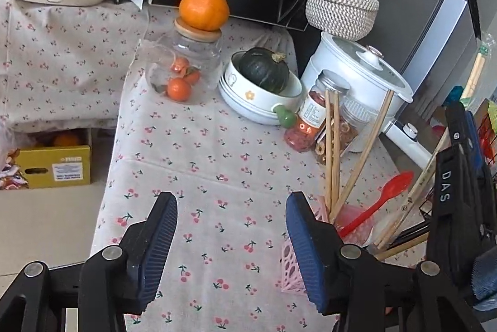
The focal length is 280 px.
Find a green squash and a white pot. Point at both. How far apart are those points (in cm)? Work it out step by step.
Green squash: at (262, 80), depth: about 49.3 cm
White pot: at (358, 76), depth: about 45.9 cm
Gap across the image: about 17.4 cm
Depth gap = 49.3 - 45.9 = 3.4 cm
Distance = sqrt(gap across the image^2 + depth gap^2) = sqrt(17.4^2 + 3.4^2) = 17.7 cm
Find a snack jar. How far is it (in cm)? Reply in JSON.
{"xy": [313, 117], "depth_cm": 46.5}
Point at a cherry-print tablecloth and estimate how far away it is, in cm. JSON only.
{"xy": [205, 148], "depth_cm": 41.9}
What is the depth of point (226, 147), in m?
0.44
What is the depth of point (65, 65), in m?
0.47
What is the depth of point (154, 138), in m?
0.39
